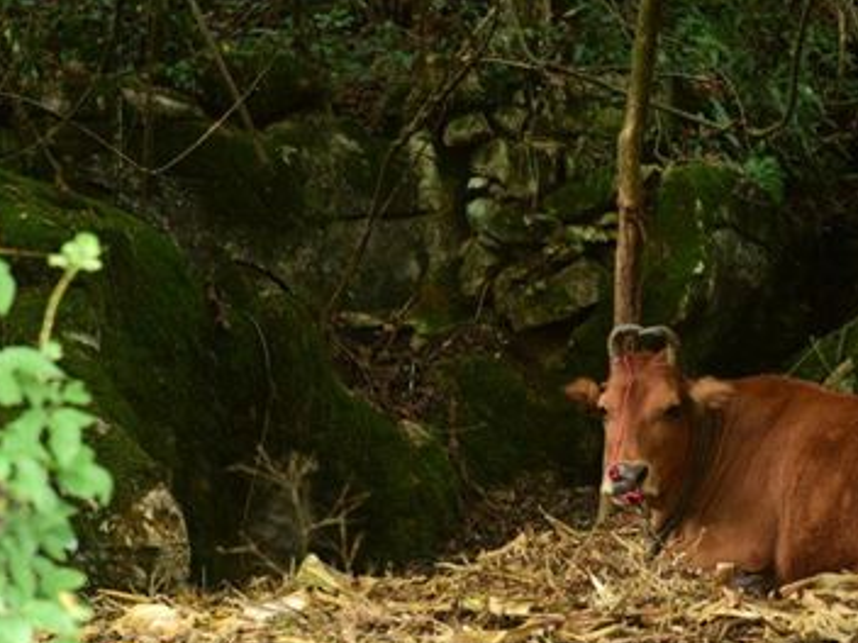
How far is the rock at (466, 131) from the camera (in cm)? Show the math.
Opposite edges: (442, 135), (491, 130)
True size ≈ 34.0 cm
Size in pixels = √((491 − 442)² + (135 − 130)²) = 49 px
Focal length ≈ 1770 px
Distance = focal length × true size ÷ size in pixels = 1770 × 34.0 ÷ 49 = 1228.2 cm
